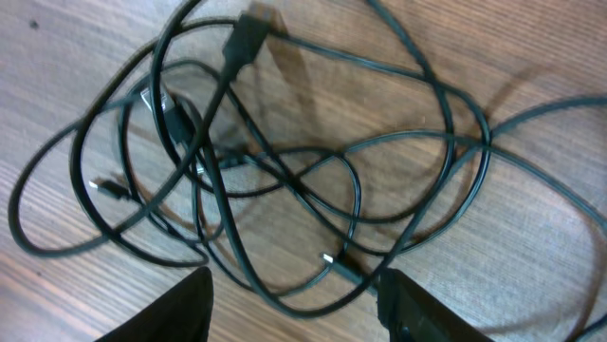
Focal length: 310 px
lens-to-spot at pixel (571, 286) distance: 6 inches
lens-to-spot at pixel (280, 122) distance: 7 inches
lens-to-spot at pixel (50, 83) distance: 8 inches
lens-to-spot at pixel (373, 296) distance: 7 inches
